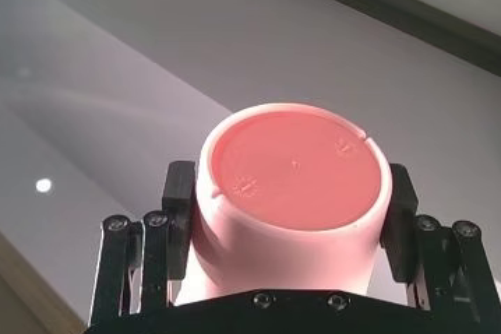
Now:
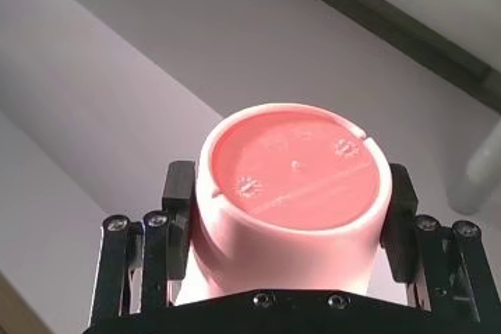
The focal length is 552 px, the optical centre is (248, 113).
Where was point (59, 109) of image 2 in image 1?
[116, 148]
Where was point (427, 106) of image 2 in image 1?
[479, 103]
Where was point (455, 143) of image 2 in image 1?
out of view
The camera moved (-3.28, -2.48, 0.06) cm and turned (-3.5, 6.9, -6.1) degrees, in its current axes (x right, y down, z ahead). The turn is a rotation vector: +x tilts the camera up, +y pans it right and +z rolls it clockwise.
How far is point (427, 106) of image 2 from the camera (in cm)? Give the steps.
Same point in image 1: (479, 103)
Lens distortion: small
With the camera's turn undone = (479, 103) rotated by (3.5, -6.9, 6.1) degrees = (406, 91)
Shift in x = 406 - 427 = -21 px
Pixels from centre = 406 - 248 = 158 px
Depth = (focal length × move right - pixels from centre × move ahead) / shift = (552 × (-3.28) - 158 × 0.06) / (-21) = (-1810.56 - 9.48) / (-21) = -1820.04 / (-21) = 86.7 cm
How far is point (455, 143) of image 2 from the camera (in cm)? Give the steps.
Same point in image 1: out of view, so can't triangulate
Depth ≈ 82.4 cm
